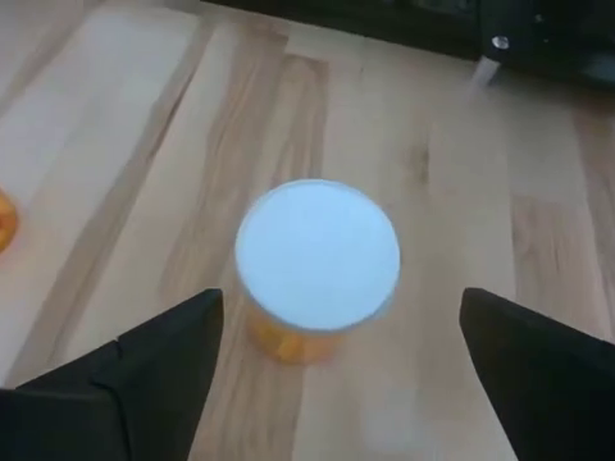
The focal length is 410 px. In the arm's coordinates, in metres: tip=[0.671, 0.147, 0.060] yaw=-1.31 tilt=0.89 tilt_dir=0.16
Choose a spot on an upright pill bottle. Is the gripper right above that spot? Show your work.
Upright pill bottle: at (318, 266)
Going straight down, the gripper lands at: (344, 302)
Offset right in the image: about -0.007 m
Offset up in the image: about 0.008 m
Image right, in the arm's axes = (cos(yaw), sin(yaw)) = (cos(-1.31), sin(-1.31)) = (0.258, -0.966)
Image up, in the arm's axes = (-sin(yaw), cos(yaw)) = (0.966, 0.258)
Move = offset right * image right + offset up * image up = -0.007 * (0.258, -0.966) + 0.008 * (0.966, 0.258) = (0.006, 0.009) m
Goal = tip + move = (0.671, 0.147) + (0.006, 0.009) = (0.677, 0.156) m
Distance to move = sqrt(0.006^2 + 0.009^2) = 0.011 m
Lined up (within 0.02 m)? 0.011 < 0.02, so yes
